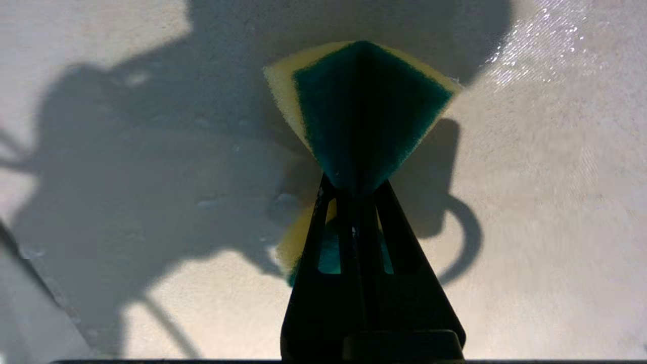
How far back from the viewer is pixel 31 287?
0.269 meters

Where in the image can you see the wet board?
(556,201)

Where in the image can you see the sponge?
(364, 106)

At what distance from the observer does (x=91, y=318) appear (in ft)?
0.923

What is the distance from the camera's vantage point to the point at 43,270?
254 millimetres

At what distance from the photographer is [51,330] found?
0.947 feet
